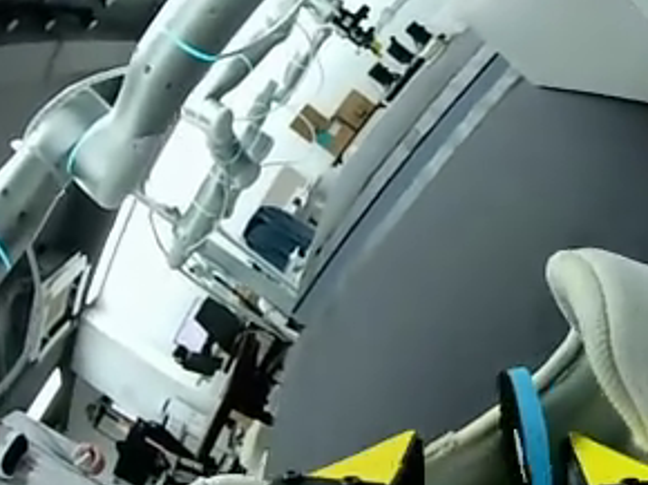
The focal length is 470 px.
range to the point at [318, 356]: 2.4 ft
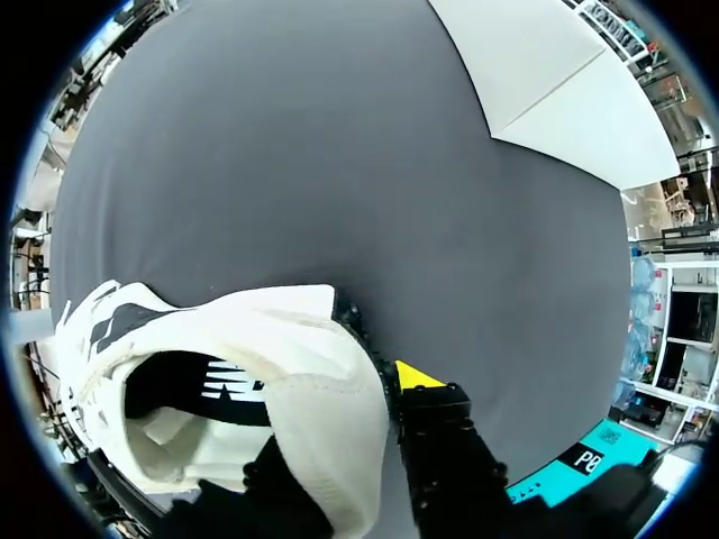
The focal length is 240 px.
range to the point at [413, 249]: 0.5 ft
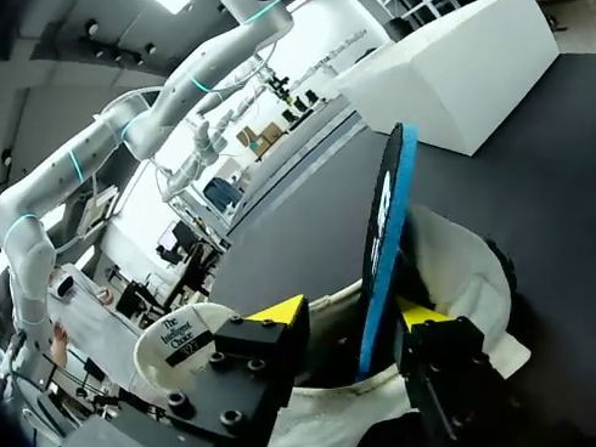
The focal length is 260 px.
range to the point at [348, 40]: 10.0 ft
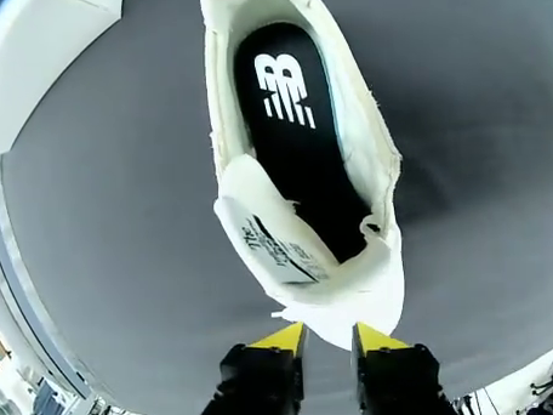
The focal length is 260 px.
range to the point at [461, 94]: 0.5 ft
